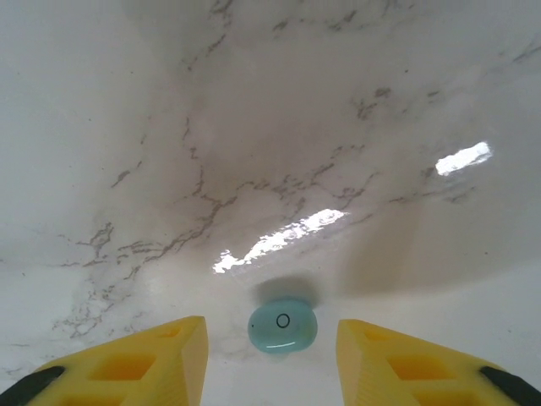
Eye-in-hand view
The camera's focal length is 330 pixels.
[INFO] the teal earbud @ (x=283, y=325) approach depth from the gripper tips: 0.6 centimetres
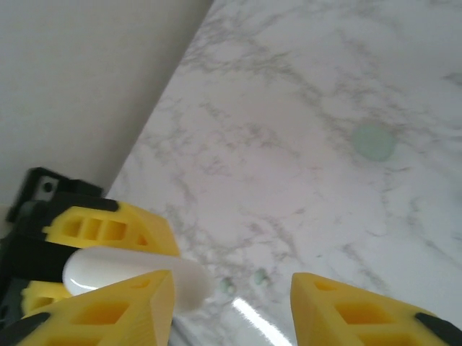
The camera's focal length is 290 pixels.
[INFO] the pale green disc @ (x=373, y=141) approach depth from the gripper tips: 32.0 centimetres
